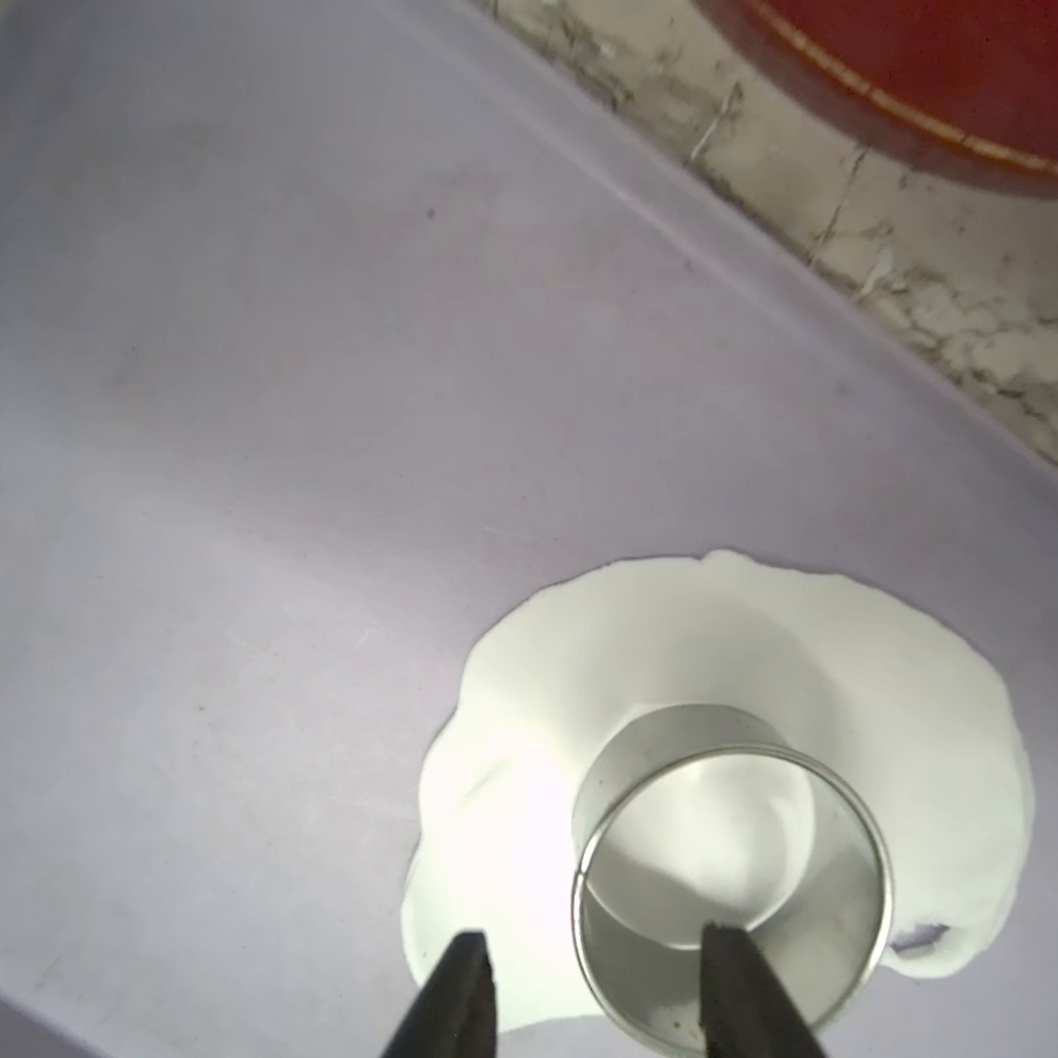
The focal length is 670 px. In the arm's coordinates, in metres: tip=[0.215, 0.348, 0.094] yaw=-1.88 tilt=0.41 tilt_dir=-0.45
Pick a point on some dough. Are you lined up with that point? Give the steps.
Dough: at (523, 726)
Where the gripper would land: (566, 776)
Offset right in the image ~ -0.012 m
Offset up in the image ~ 0.013 m
Image right, in the arm's axes = (cos(yaw), sin(yaw)) = (cos(-1.88), sin(-1.88)) = (-0.304, -0.953)
Image up, in the arm's axes = (-sin(yaw), cos(yaw)) = (0.953, -0.304)
Move = offset right * image right + offset up * image up = -0.012 * (-0.304, -0.953) + 0.013 * (0.953, -0.304) = (0.016, 0.007) m
New position = tip + move = (0.215, 0.348) + (0.016, 0.007) = (0.231, 0.355) m
Length of the move = sqrt(0.016**2 + 0.007**2) = 0.017 m
Lined up (within 0.02 m)? 0.017 < 0.02, so yes
